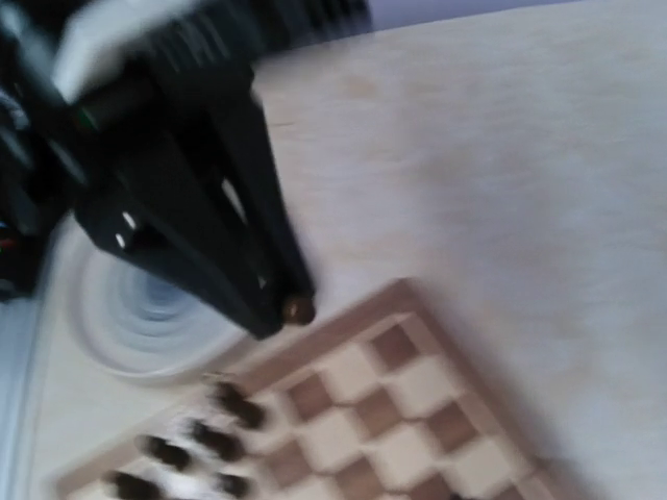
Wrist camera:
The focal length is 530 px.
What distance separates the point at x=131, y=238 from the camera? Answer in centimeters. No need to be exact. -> 19 centimeters
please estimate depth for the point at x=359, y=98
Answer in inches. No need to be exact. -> 20 inches
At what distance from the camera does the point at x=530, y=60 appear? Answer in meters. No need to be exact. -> 0.49 meters
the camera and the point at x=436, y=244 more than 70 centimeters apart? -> no
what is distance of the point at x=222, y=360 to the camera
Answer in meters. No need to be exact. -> 0.37 meters
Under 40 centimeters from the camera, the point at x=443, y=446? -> yes
